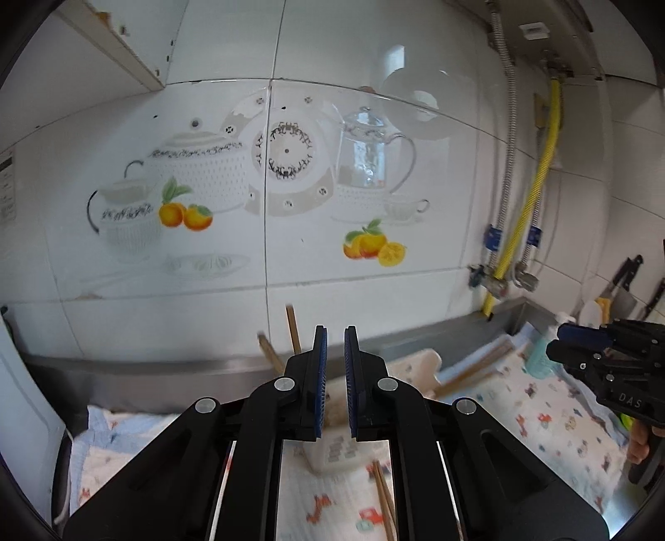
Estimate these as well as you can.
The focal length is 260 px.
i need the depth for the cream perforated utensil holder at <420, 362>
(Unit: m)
Around 0.330 metres
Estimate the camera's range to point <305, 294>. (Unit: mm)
Around 337 millimetres
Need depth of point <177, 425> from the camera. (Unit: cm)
Around 5.4 centimetres
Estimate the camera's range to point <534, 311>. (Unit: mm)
Around 518 millimetres
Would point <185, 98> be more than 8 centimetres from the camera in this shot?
Yes
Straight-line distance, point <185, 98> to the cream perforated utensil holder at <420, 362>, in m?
Around 0.442 metres
